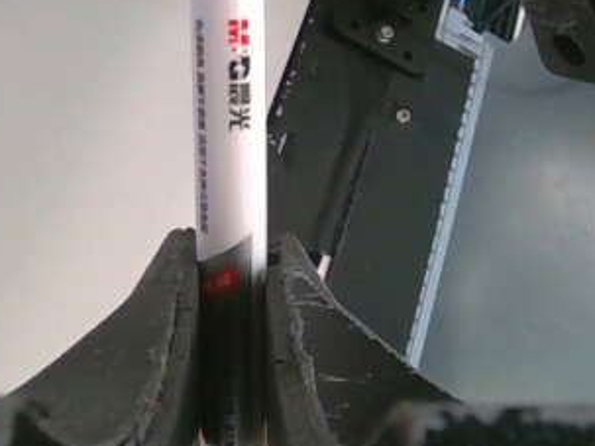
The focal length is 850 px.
Question: which is deeper point (260, 297) or point (87, 325)
Answer: point (87, 325)

Question: How far is point (275, 219) from me, looking through this camera? No need to be exact.
Answer: about 47 centimeters

Question: Camera-to-point (205, 99) range? No need to be exact.
Answer: about 11 centimeters

